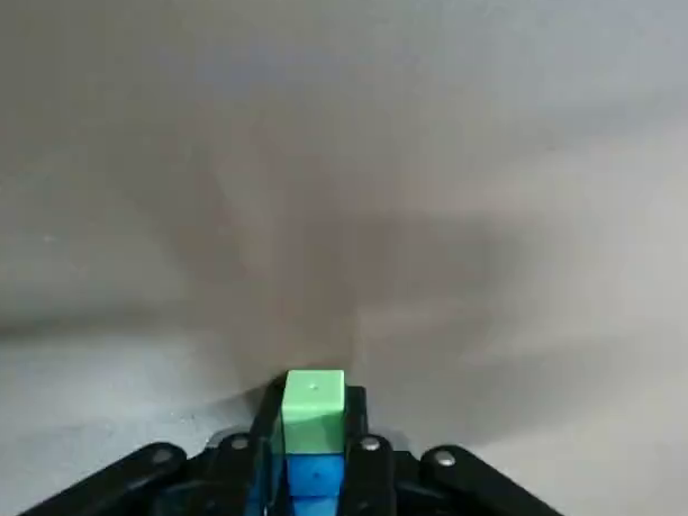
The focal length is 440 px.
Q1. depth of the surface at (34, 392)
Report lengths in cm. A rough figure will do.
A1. ~14 centimetres

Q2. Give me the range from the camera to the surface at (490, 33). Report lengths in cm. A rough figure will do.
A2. ~12 centimetres

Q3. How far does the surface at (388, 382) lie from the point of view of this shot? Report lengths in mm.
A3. ~159 millimetres

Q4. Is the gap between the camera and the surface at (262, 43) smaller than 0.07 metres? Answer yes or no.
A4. no

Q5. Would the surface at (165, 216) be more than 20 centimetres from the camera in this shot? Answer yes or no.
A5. no

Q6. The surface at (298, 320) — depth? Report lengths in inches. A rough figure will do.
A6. ~6 inches

